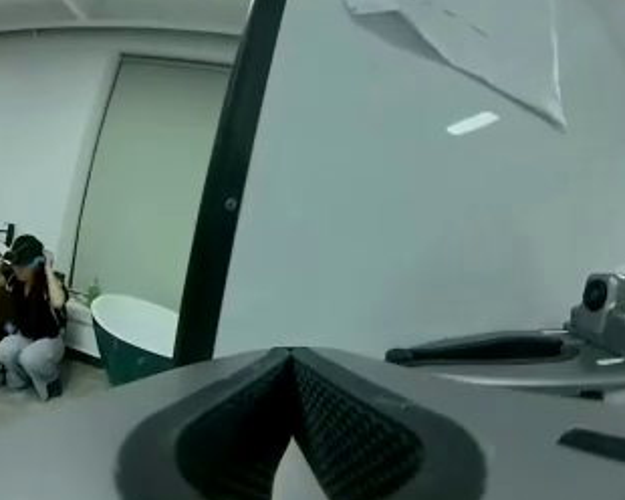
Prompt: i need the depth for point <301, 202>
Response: 162 mm.

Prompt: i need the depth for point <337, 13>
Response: 159 mm.

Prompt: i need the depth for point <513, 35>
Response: 192 mm.

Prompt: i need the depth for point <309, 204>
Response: 163 mm.

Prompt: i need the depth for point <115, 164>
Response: 2113 mm.

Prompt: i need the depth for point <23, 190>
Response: 1938 mm.

